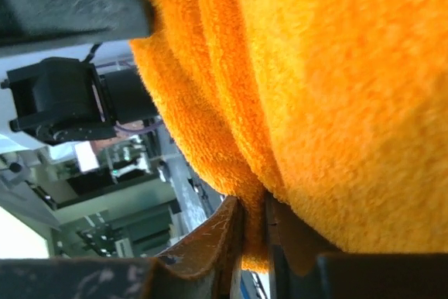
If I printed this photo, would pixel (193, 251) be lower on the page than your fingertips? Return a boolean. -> true
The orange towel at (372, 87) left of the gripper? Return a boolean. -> false
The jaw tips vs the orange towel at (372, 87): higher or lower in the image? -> lower
